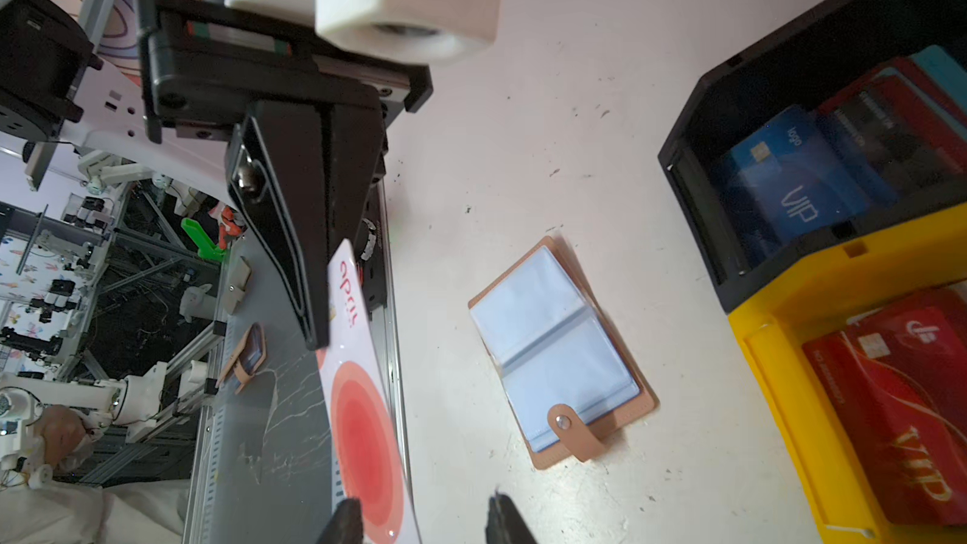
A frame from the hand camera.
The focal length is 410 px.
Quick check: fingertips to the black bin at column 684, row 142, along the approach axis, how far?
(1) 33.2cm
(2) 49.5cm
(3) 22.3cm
(3) 22.3cm
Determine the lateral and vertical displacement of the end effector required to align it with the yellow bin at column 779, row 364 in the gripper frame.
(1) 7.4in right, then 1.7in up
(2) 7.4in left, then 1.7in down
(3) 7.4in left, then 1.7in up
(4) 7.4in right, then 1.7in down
(4) 7.4in right, then 1.7in down
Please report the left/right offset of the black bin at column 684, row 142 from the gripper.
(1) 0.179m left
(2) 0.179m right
(2) 0.179m right
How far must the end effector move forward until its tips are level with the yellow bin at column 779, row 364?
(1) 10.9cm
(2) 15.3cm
(1) 10.9cm
